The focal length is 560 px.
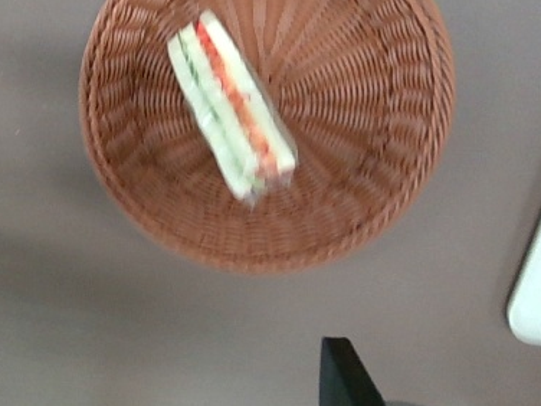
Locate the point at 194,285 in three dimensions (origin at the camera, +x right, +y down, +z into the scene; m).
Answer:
(-0.077, 0.082, 0.561)

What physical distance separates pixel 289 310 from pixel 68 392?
0.854 feet

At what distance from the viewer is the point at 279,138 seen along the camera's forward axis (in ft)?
1.270

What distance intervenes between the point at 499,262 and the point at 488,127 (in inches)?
5.54

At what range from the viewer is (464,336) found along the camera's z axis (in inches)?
23.99

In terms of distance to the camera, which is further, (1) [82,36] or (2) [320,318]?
(2) [320,318]

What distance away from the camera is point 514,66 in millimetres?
499

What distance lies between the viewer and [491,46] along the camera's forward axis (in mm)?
491

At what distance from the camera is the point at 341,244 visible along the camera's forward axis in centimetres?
49.4

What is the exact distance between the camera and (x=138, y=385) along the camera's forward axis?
60.4cm

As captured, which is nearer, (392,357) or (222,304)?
(222,304)

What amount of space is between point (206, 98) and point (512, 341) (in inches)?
16.65

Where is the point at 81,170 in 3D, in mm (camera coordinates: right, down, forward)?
(-176, -30, 502)

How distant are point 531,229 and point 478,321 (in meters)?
0.109

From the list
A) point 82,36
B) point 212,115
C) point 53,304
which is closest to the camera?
point 212,115

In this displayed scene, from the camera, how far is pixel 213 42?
0.417m

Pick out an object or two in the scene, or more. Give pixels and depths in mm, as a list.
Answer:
- basket (371, 2): 444 mm
- sandwich (230, 105): 398 mm

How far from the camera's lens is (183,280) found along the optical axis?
21.94 inches
